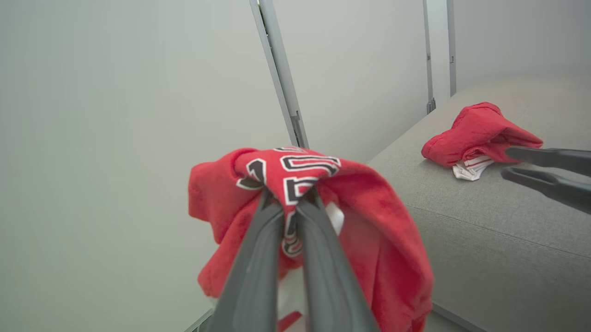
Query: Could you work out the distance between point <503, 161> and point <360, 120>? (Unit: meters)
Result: 0.650 m
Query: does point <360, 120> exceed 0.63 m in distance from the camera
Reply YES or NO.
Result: YES
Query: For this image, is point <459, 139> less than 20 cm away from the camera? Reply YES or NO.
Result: NO
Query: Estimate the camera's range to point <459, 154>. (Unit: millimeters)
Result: Estimated at 439 mm.
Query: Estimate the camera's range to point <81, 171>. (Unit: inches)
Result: Somewhere near 17.5 in.
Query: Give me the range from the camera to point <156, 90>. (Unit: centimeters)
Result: The camera is 51.1 cm from point <156, 90>.
